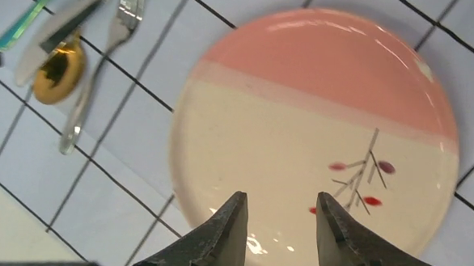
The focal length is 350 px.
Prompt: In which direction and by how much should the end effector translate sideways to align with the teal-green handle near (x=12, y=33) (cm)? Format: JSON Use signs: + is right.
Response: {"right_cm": -24.2}

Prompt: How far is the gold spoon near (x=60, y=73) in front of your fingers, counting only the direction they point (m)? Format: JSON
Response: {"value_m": 0.153}

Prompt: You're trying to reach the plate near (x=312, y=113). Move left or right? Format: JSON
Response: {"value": "right"}

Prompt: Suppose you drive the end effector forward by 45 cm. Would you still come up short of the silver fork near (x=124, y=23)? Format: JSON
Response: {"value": false}

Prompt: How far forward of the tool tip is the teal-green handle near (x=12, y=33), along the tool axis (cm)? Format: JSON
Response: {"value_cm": 20.0}

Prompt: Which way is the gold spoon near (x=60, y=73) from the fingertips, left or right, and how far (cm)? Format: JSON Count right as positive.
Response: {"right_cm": -18.4}

